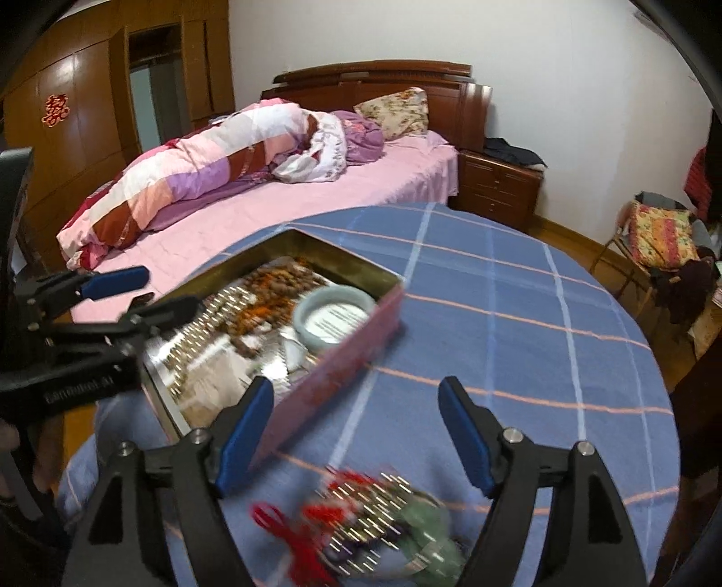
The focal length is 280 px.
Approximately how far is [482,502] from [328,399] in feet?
0.421

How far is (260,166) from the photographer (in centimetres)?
88.8

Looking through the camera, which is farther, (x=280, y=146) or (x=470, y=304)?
(x=280, y=146)

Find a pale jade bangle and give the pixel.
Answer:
[334,311]

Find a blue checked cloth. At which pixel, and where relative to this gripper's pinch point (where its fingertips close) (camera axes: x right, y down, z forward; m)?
[518,316], offset (0.162, -0.029, 0.107)

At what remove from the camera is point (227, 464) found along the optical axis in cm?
6.5

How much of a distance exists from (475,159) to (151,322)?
171.5 centimetres

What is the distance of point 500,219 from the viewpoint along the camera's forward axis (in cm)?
145.5

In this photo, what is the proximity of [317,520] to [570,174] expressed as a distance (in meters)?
2.155

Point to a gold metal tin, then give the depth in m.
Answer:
(361,267), 0.239 m

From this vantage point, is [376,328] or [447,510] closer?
[447,510]

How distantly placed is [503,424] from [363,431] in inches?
3.97

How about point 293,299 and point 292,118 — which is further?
point 292,118

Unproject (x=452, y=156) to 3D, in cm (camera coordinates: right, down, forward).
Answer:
(56.8, -85.6, 132.0)

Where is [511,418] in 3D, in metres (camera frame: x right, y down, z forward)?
(0.117, 0.080, 0.167)

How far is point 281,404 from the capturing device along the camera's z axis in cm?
14.1

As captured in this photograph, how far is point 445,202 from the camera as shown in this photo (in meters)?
1.338

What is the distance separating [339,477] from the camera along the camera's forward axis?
0.480 ft

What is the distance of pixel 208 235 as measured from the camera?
664mm

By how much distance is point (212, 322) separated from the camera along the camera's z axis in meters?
0.216
